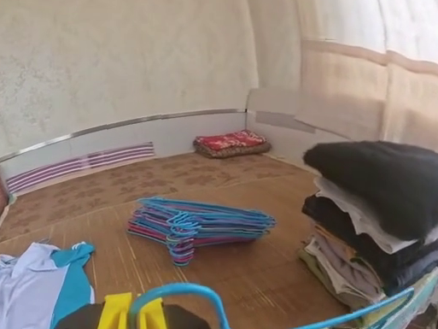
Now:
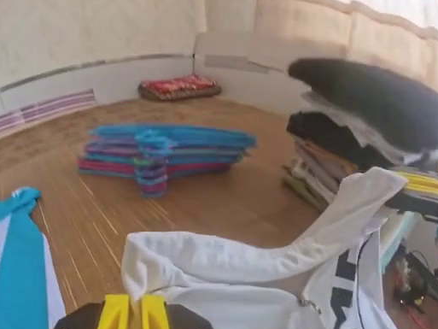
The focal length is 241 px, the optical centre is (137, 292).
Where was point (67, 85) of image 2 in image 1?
[128, 136]
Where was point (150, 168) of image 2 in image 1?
[178, 246]
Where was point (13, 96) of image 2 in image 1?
[80, 143]
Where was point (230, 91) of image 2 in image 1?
[278, 149]
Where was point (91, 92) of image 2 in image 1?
[151, 145]
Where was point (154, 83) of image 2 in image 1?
[208, 139]
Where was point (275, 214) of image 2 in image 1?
[279, 289]
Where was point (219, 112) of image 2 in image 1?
[262, 173]
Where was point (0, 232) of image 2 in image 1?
[59, 277]
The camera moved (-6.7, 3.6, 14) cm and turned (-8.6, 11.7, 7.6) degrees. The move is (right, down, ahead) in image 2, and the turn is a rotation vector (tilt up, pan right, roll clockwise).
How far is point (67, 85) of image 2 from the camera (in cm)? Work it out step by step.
In image 1: (128, 136)
Lens distortion: too large to triangulate
Estimated depth ≈ 131.0 cm
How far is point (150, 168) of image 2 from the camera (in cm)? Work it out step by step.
In image 1: (178, 246)
Lens distortion: too large to triangulate
Estimated depth ≈ 46.6 cm
